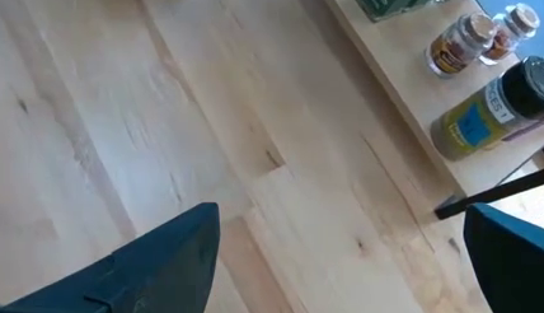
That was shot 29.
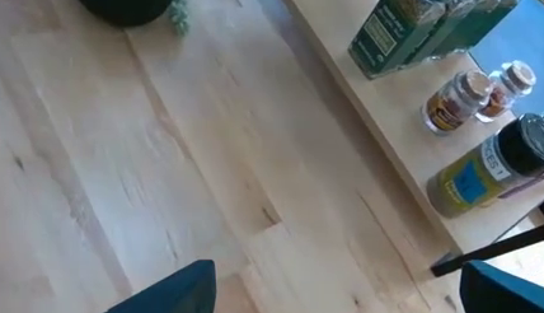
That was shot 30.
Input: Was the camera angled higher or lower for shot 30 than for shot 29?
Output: higher
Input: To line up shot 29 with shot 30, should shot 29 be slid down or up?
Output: down
